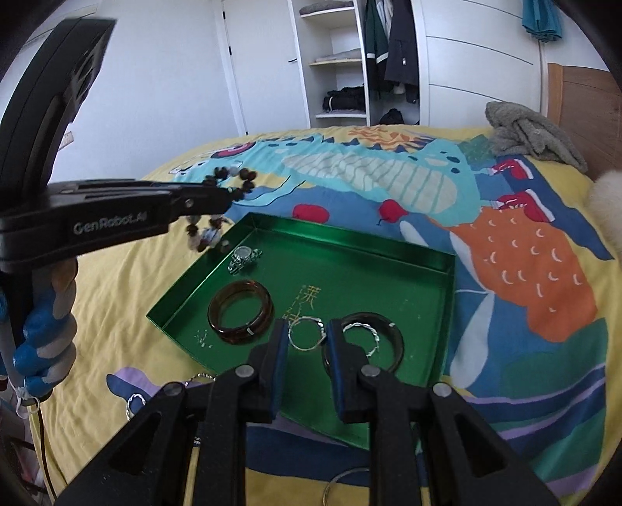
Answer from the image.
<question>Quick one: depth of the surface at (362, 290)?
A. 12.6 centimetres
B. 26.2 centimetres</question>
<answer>B</answer>
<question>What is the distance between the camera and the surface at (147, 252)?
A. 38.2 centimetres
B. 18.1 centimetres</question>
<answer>A</answer>
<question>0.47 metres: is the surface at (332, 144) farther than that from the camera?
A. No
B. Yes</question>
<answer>B</answer>
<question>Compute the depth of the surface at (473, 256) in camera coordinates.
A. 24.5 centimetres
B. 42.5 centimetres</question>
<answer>A</answer>
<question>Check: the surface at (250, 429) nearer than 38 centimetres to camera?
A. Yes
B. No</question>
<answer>A</answer>
